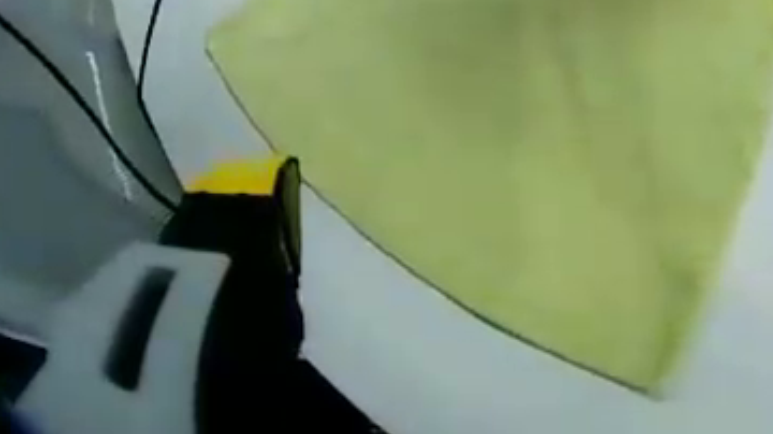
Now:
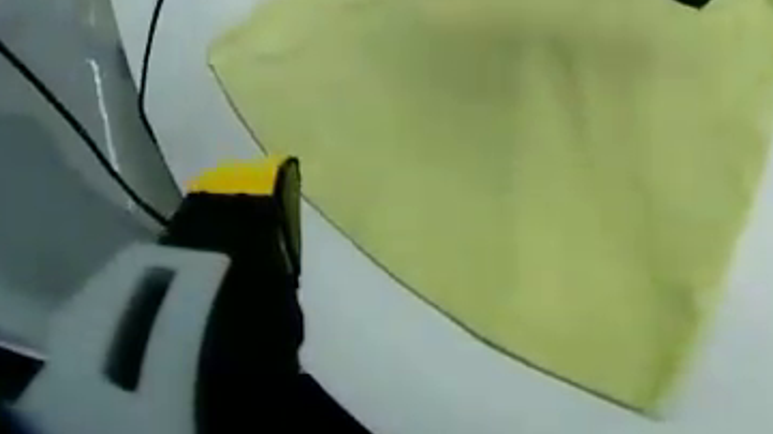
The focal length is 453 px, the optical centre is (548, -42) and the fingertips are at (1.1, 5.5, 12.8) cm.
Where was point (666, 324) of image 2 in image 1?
[668, 303]
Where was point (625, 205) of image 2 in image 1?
[626, 182]
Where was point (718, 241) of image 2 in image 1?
[719, 215]
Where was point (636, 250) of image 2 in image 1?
[637, 227]
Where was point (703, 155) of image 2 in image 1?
[703, 131]
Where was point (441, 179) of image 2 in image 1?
[442, 160]
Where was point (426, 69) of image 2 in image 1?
[427, 51]
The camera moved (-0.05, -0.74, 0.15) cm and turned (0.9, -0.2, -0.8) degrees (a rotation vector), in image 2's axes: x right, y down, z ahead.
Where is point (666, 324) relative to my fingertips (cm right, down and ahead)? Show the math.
Same point in image 1: (668, 303)
Lens distortion: too large to triangulate
Depth ≈ 12.4 cm
Right of the camera ≈ 4.4 cm
Down from the camera ≈ 13.7 cm
Offset = (right, down, depth) - fingertips = (4.4, 13.7, 12.4) - (1.1, 5.5, 12.8) = (3.3, 8.2, -0.4) cm
Between the fingers? no
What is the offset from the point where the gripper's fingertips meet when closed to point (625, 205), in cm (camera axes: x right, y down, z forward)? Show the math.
Same point in image 1: (626, 182)
Lens distortion: too large to triangulate
Depth ≈ 16.8 cm
Right of the camera ≈ 3.2 cm
Down from the camera ≈ 10.3 cm
Offset = (right, down, depth) - fingertips = (3.2, 10.3, 16.8) - (1.1, 5.5, 12.8) = (2.1, 4.8, 4.0) cm
Between the fingers? no
